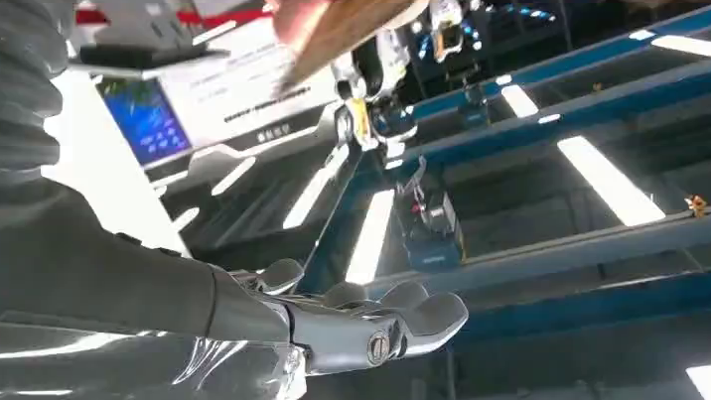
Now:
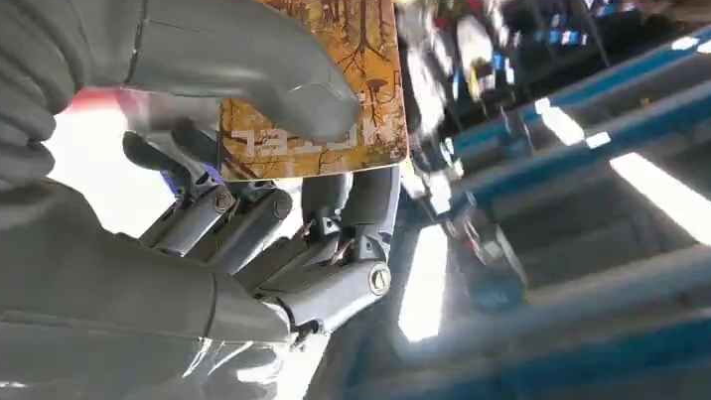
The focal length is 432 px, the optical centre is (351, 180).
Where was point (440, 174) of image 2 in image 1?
[396, 137]
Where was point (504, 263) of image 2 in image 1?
[446, 227]
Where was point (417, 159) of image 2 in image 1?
[376, 122]
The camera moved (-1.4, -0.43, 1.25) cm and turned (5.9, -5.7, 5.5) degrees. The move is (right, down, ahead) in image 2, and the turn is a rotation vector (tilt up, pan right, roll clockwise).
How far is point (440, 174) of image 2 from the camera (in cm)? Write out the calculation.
Match in image 1: (396, 137)
Lens distortion: small
Corrected for the turn = (396, 137) rotated by (-5.9, 5.7, -5.5) degrees = (437, 175)
Disparity in x = 437 - 440 = -3 px, too small to triangulate
Estimated depth ≈ 220.1 cm
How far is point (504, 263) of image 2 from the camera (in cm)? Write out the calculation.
Match in image 1: (446, 227)
Lens distortion: small
Corrected for the turn = (446, 227) rotated by (-5.9, 5.7, -5.5) degrees = (501, 263)
Disparity in x = 501 - 504 = -3 px, too small to triangulate
Estimated depth ≈ 211.7 cm
